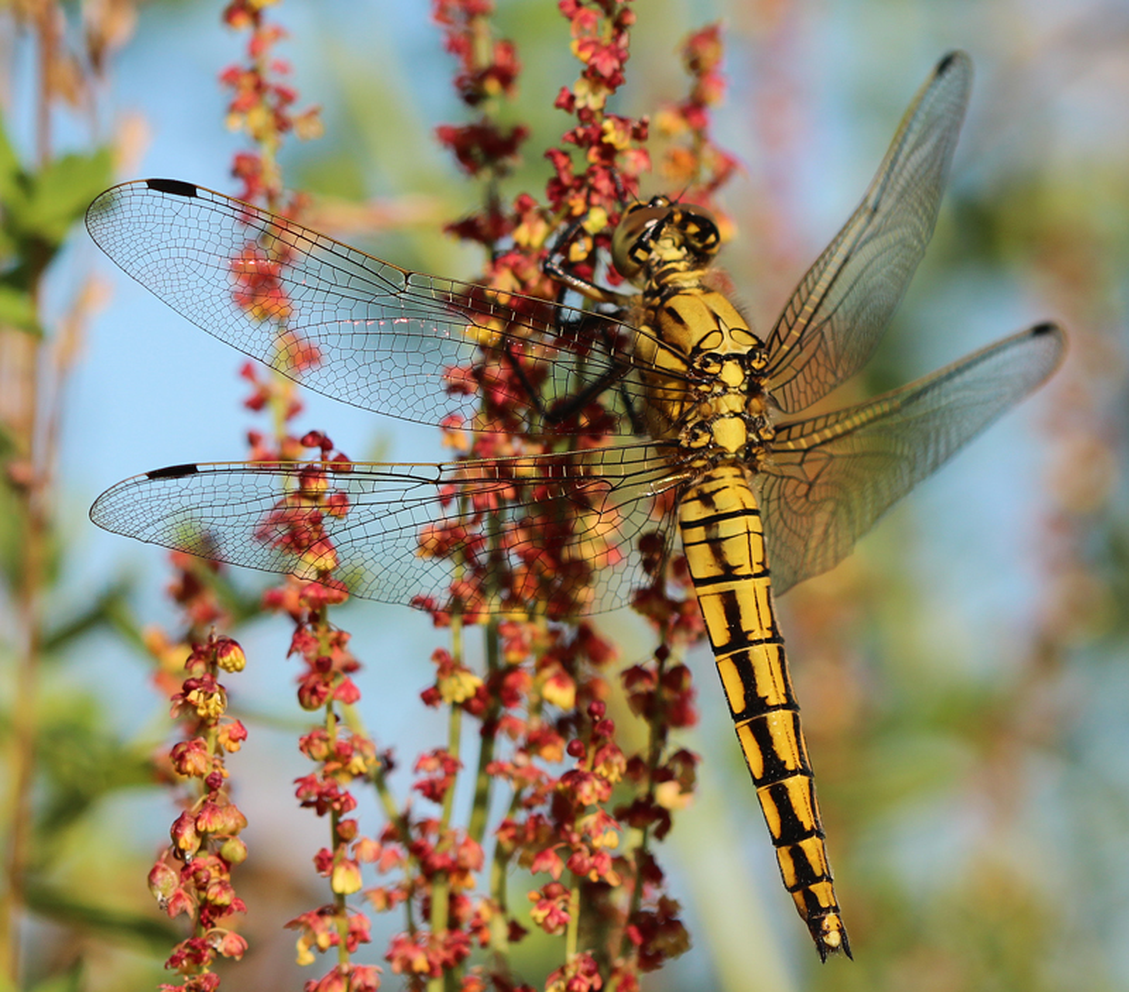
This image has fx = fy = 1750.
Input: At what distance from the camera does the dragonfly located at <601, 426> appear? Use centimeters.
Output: Around 11 cm.
